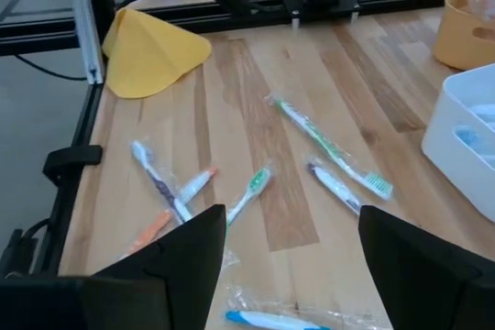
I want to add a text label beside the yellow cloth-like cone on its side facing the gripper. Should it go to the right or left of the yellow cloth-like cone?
right
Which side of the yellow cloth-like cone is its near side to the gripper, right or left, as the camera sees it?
right
